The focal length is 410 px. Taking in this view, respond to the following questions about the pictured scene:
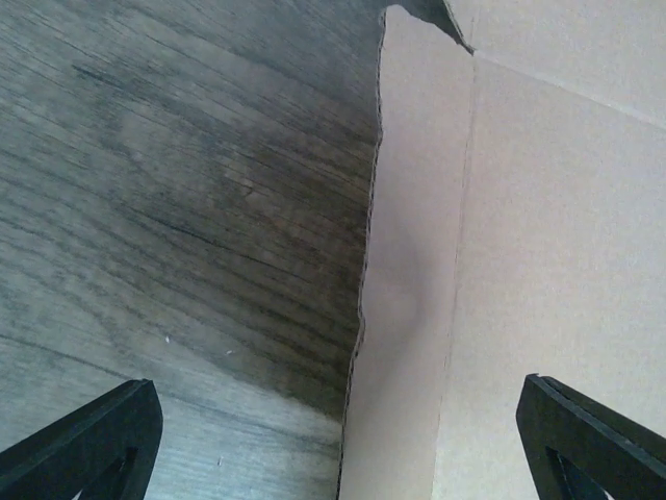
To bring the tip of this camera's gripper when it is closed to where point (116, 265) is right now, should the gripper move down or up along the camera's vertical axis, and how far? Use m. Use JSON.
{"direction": "up", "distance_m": 0.030}

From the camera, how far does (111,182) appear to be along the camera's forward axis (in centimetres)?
15.4

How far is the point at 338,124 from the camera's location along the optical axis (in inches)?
7.81

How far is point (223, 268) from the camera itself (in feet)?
0.56

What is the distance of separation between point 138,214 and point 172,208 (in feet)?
0.04

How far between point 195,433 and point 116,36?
0.16 meters

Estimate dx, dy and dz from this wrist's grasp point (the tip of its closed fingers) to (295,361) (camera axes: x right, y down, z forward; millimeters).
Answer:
(-19, 14, 87)

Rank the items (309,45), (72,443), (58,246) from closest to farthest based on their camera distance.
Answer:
1. (72,443)
2. (58,246)
3. (309,45)

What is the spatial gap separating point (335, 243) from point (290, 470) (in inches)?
4.06

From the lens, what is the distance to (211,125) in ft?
0.56

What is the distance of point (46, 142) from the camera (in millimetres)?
146

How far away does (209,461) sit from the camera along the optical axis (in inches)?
6.44

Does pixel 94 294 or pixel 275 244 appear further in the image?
pixel 275 244

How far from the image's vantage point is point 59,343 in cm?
14.4

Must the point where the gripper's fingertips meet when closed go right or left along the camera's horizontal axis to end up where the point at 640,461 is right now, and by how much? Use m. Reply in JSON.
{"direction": "right", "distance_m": 0.043}

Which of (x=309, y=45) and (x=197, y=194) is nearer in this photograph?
(x=197, y=194)

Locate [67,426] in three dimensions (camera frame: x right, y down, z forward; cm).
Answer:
(-4.7, 3.0, 7.0)

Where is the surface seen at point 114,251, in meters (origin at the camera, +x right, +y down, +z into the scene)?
(-0.084, -0.001, 0.153)

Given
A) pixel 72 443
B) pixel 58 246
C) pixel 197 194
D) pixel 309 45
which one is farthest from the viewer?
pixel 309 45

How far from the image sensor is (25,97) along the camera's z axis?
14.4 centimetres

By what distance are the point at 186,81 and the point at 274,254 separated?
3.18 inches

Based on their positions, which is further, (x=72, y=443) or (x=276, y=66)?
(x=276, y=66)

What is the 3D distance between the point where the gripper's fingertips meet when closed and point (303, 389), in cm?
9.3

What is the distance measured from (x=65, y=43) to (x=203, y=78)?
50mm

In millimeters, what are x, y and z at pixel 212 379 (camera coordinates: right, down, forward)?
(-51, 51, 166)

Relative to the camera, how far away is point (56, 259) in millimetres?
145

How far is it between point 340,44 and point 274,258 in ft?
0.37
